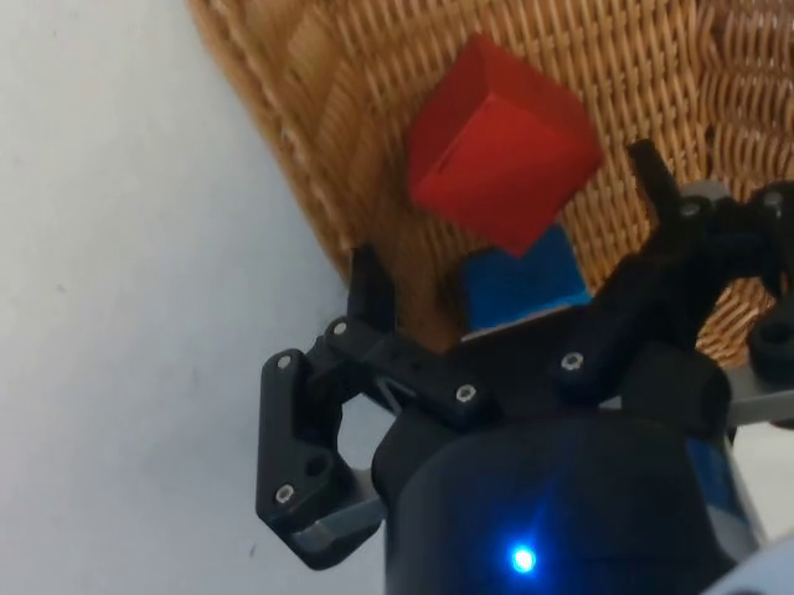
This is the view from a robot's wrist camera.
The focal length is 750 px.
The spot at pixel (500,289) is 0.046 m above the table.
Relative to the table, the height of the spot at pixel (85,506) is 0.000 m.
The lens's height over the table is 0.287 m.
